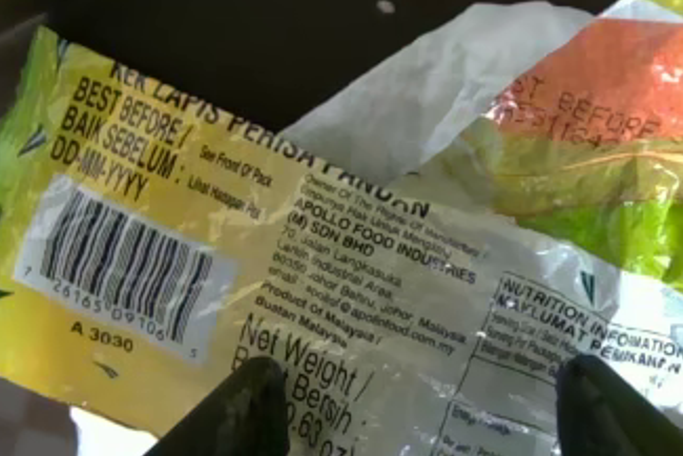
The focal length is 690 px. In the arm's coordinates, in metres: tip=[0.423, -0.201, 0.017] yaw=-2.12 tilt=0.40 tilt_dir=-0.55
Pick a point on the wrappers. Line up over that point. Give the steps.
Wrappers: pixel (440, 255)
Where the gripper would land: (417, 391)
Error right in the picture: about 0.002 m
Error up in the picture: about 0.021 m
Picture right, in the arm's axes = (cos(yaw), sin(yaw)) = (cos(-2.12), sin(-2.12)) = (-0.522, -0.853)
Picture up, in the arm's axes = (-sin(yaw), cos(yaw)) = (0.853, -0.522)
Move = error right * picture right + error up * picture up = 0.002 * (-0.522, -0.853) + 0.021 * (0.853, -0.522) = (0.017, -0.013) m
New position = tip + move = (0.423, -0.201) + (0.017, -0.013) = (0.440, -0.214) m
Length of the move = sqrt(0.017^2 + (-0.013)^2) = 0.021 m
Lined up to begin with (within 0.02 m)? 0.021 >= 0.02, so no
